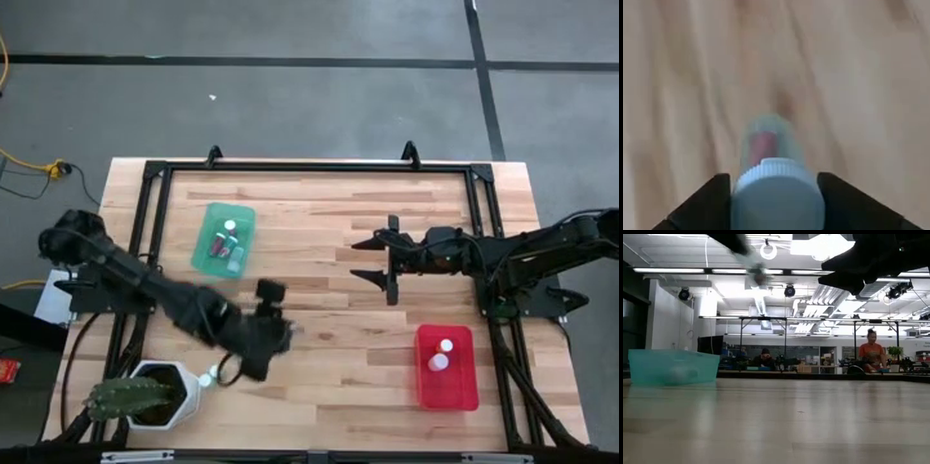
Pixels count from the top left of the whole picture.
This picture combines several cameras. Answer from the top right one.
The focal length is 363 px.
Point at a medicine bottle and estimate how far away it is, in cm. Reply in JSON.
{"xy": [774, 199], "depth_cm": 9.3}
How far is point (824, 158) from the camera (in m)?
0.280
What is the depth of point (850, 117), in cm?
27.9
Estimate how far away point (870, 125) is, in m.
0.273
